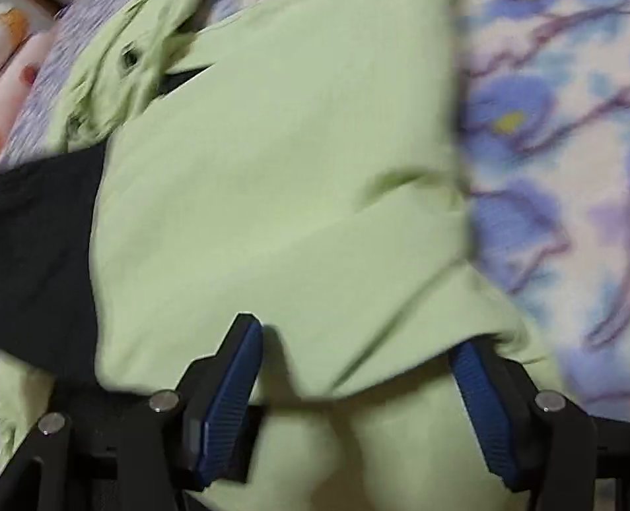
[request] I'd like the distance from the camera to the surface at (x=358, y=434). Roughly is fine. Reply in plain English.
[reply] The depth is 6 inches.
[request] Estimate depth: the surface at (x=32, y=131). Roughly is fine. Reply in plain English.
[reply] Close to 25 inches.
[request] How far is the surface at (x=247, y=223) from me, looking through this camera? Roughly is fine. Reply in plain English.
[reply] 7 inches.
[request] Distance, the surface at (x=32, y=131) to the surface at (x=424, y=159)? Roughly is fine. Reply in plain English.
[reply] Around 32 inches, point to point.
[request] how far apart the surface at (x=358, y=434) and the surface at (x=205, y=316)
Roughly is fine. Reply in plain English.
[reply] Approximately 3 inches.
[request] Between the surface at (x=129, y=349) and the surface at (x=422, y=83), which is nearer the lens? Reply in plain English.
[reply] Pretty sure it's the surface at (x=422, y=83).
[request] Tell me the distance between the camera and the surface at (x=205, y=316). Roughly is fine. Reply in plain English.
[reply] It's roughly 7 inches from the lens.
